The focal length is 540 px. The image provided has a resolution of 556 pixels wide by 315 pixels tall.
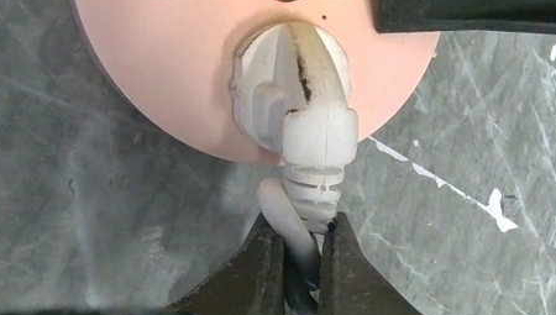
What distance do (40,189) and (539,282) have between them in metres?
0.255

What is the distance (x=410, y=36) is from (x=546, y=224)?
0.590 ft

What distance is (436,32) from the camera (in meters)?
0.153

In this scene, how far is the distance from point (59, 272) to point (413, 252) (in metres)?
0.140

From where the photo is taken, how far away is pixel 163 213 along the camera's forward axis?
171 millimetres

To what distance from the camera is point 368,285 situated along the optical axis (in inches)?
3.53

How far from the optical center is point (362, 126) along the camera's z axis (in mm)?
154

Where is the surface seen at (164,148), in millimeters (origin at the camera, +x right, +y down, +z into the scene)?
(-34, -3, 167)

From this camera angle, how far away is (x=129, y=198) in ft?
0.540

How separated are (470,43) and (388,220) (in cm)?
8.3

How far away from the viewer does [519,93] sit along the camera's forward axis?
0.243 meters

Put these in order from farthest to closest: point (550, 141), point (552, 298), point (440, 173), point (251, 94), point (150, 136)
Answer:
point (552, 298), point (550, 141), point (440, 173), point (150, 136), point (251, 94)

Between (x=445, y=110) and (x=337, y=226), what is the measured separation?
0.118 m

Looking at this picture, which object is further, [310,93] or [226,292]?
[310,93]

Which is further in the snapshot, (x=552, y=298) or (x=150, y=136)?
(x=552, y=298)

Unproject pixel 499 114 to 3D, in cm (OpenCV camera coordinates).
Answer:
(10.3, -2.0, 23.9)

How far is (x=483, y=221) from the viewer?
24.9 centimetres

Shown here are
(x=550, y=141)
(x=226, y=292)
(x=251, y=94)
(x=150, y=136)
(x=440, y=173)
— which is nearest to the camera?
(x=226, y=292)

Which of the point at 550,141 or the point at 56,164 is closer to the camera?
the point at 56,164

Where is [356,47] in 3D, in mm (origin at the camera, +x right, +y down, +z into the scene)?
(22, -30, 147)

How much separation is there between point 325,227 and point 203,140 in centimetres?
4.3

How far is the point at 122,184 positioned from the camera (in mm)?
163

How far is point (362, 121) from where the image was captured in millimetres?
153
